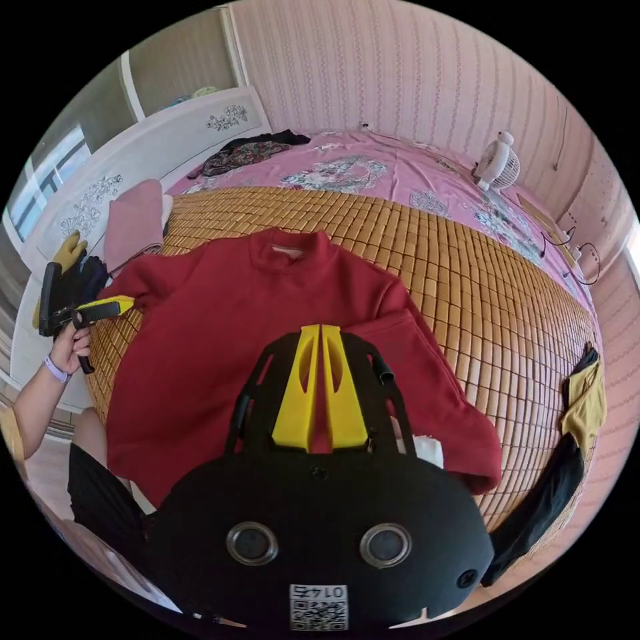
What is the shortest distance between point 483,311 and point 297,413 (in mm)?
326

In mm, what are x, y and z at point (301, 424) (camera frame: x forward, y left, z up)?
(62, 8, -36)

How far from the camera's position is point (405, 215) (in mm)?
341

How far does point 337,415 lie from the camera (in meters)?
0.066

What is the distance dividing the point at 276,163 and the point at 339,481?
0.873 meters

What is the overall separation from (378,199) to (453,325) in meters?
0.336

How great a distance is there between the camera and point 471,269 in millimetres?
269

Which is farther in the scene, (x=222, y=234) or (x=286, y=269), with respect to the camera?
(x=222, y=234)

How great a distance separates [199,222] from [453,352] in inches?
25.42

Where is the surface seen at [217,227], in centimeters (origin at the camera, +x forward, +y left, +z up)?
(37.8, 25.9, 24.5)

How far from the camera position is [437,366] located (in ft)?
0.643

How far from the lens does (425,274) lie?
271mm

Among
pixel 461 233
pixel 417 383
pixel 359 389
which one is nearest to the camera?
pixel 359 389

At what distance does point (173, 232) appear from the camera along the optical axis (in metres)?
0.412

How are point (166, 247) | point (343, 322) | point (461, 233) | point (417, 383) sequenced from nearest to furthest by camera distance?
point (417, 383) → point (343, 322) → point (461, 233) → point (166, 247)

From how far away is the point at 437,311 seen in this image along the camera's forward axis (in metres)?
0.242

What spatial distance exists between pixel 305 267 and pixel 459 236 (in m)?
0.337

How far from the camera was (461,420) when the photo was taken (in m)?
0.170

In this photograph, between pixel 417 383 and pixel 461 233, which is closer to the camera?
pixel 417 383

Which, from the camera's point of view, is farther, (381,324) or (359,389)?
(381,324)

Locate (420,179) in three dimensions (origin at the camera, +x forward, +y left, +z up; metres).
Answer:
(0.424, -0.303, 0.456)

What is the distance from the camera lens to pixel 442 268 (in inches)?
10.78

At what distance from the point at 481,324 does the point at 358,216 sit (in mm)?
307
